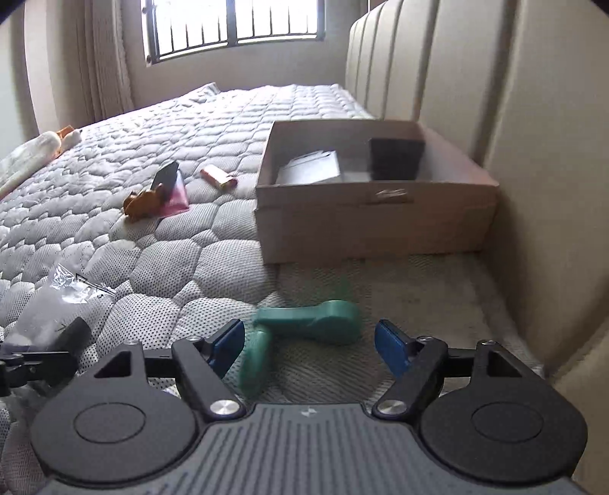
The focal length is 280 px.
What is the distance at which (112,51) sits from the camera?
1346 mm

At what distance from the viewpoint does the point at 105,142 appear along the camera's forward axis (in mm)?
619

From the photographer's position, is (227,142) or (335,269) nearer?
(335,269)

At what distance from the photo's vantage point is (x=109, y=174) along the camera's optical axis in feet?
1.422

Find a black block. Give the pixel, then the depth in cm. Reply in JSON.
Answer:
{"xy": [396, 160], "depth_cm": 27.7}

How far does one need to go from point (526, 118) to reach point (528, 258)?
11.0 cm

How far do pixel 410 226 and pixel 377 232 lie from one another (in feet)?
0.089

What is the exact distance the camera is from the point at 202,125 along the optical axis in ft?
2.047

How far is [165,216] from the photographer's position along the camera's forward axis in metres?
0.297

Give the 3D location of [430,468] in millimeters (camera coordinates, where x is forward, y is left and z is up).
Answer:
(38, -22, -39)

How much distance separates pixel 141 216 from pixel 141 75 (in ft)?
7.371

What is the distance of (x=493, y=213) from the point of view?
0.682 feet

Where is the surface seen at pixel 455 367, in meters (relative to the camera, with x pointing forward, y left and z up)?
(0.081, -0.049, -0.037)

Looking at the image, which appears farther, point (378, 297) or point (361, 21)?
point (361, 21)

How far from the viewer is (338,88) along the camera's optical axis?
102.8 centimetres

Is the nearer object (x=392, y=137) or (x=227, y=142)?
(x=392, y=137)

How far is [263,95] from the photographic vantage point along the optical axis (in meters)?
0.921

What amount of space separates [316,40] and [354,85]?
122.3 centimetres
